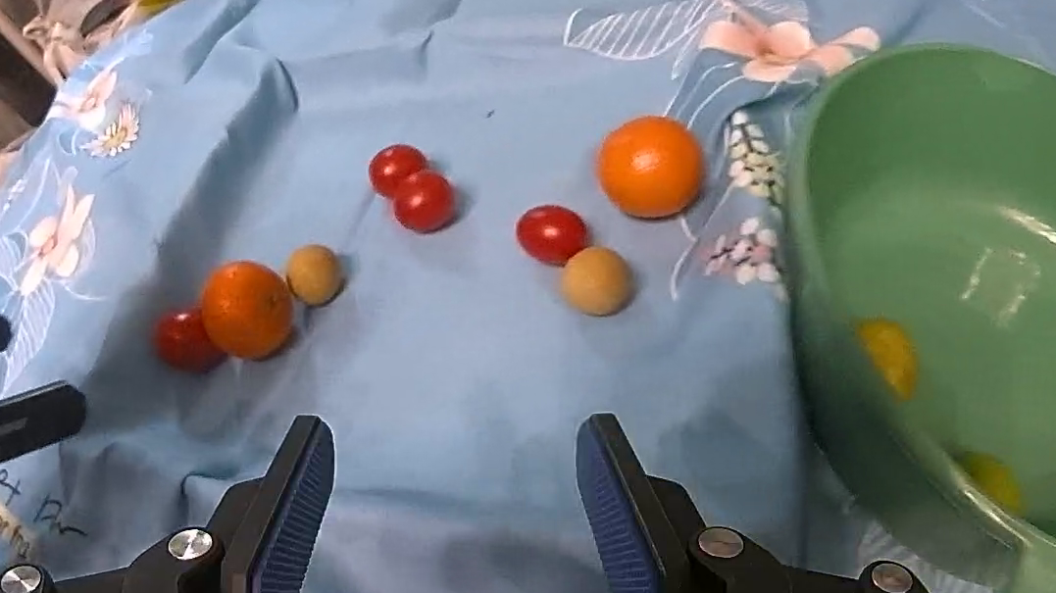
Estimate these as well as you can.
The tan fruit at (596, 278) lies at roughly 8.6 inches from the camera.
The red tomato at (552, 234) lies at roughly 9.4 inches from the camera.
The yellow-green fruit at (884, 341) lies at roughly 6.1 inches from the camera.
For the tan fruit at (596, 278), the width is 1.1 inches.
Taking depth into account, the yellow-green fruit at (884, 341) and the tan fruit at (596, 278) are 4.2 inches apart.
